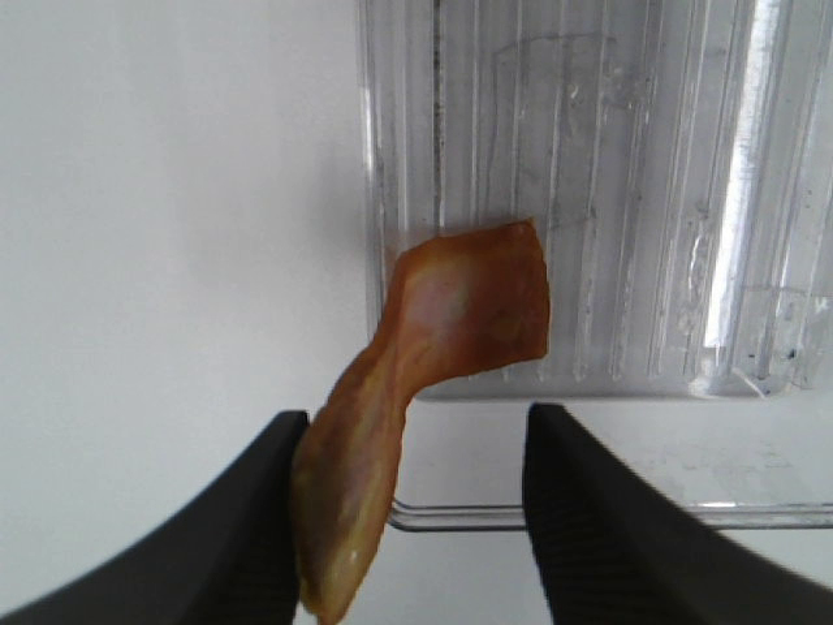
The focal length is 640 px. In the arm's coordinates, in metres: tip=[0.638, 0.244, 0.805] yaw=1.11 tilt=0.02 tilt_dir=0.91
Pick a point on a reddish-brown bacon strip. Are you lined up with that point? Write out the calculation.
Reddish-brown bacon strip: pixel (443, 318)
Going straight down, the gripper lands at: (406, 322)
Gap right in the image ≈ 0.010 m
Gap up in the image ≈ -0.003 m
Image right, in the arm's axes = (cos(yaw), sin(yaw)) = (cos(1.11), sin(1.11)) = (0.445, 0.896)
Image up, in the arm's axes = (-sin(yaw), cos(yaw)) = (-0.896, 0.445)
Move = gap right · image right + gap up · image up = 0.010 · (0.445, 0.896) + (-0.003) · (-0.896, 0.445) = (0.007, 0.008) m
New position = tip + move = (0.638, 0.244) + (0.007, 0.008) = (0.645, 0.252) m
Length of the move = √(0.007² + 0.008²) = 0.011 m
Lined up (within 0.02 m)? 0.011 < 0.02, so yes
